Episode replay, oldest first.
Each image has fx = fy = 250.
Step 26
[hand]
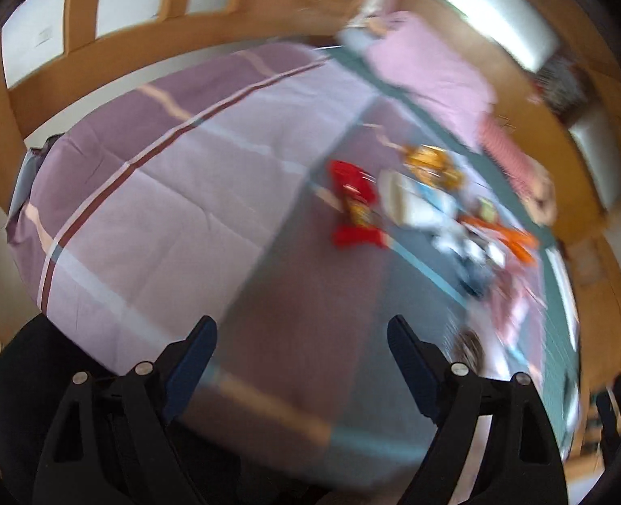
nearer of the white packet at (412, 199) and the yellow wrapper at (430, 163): white packet
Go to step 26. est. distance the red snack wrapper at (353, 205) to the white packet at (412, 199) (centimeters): 8.2
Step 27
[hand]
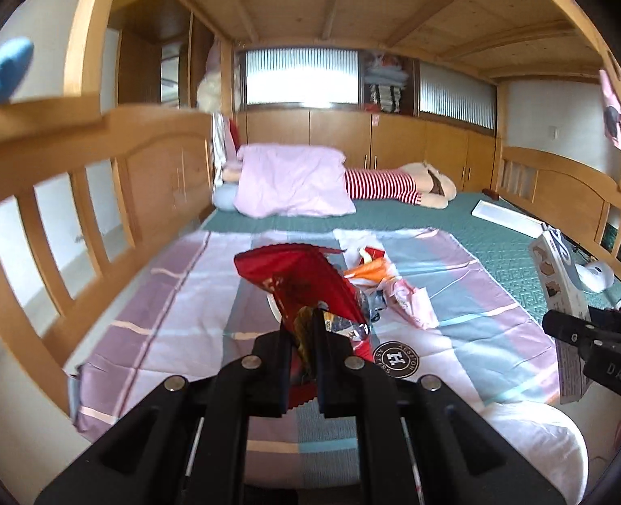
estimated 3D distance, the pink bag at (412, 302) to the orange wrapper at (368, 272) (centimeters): 10.9
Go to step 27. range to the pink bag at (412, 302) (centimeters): 43.9
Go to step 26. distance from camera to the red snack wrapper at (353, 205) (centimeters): 24.4
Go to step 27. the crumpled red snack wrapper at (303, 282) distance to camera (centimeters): 11.5
